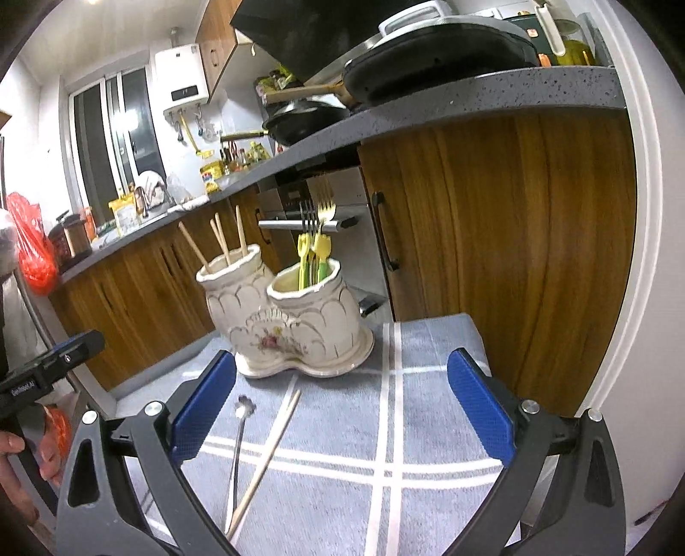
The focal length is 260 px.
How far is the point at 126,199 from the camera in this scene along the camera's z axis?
4.201ft

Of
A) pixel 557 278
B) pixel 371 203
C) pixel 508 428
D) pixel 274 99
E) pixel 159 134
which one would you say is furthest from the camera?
pixel 159 134

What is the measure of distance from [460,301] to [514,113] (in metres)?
0.30

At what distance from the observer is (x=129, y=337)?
3.460 ft

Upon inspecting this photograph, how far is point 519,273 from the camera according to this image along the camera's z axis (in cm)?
29.1

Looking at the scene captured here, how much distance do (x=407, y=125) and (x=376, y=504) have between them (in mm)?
409

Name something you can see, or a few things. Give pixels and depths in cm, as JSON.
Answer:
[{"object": "cloth", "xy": [428, 385], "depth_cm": 24.1}, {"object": "silver flower-tipped spoon", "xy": [238, 448], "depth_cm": 21.7}, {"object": "cream ceramic two-cup utensil holder", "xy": [291, 316], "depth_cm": 24.9}, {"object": "loose wooden chopstick", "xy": [268, 458], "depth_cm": 20.4}]

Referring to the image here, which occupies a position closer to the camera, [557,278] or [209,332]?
[557,278]

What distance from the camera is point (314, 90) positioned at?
0.56 meters

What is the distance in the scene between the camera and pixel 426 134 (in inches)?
12.24

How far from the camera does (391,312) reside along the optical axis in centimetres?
57.8

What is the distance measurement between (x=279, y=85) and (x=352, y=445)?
1.62m

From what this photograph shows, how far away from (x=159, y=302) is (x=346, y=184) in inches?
46.74

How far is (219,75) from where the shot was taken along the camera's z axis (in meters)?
1.09

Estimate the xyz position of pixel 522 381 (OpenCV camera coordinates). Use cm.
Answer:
(31.0, 17.0, 34.3)

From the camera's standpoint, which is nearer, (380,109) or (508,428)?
(508,428)

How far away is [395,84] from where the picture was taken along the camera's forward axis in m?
0.27

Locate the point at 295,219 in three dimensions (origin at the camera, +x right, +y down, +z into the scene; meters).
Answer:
(-0.129, -0.179, 0.745)
